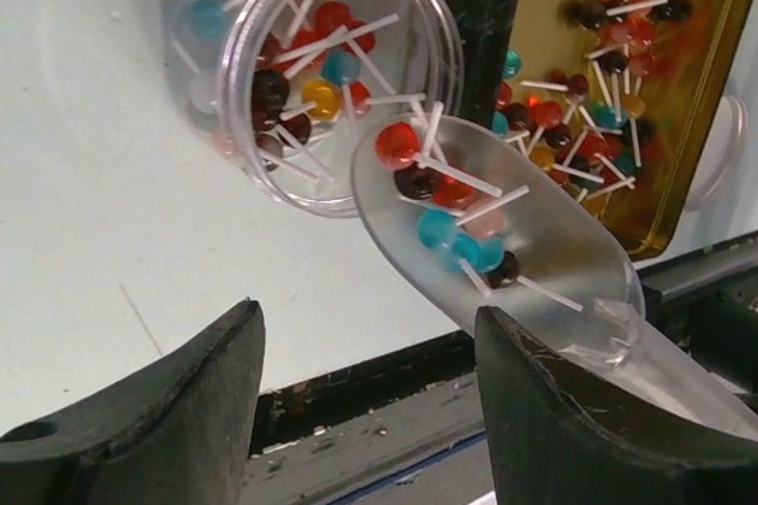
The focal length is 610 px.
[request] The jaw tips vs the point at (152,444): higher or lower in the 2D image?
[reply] higher
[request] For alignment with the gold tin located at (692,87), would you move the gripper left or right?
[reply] right
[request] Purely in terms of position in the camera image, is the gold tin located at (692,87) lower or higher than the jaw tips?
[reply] higher
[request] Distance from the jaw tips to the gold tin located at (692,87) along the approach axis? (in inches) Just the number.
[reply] 7.9
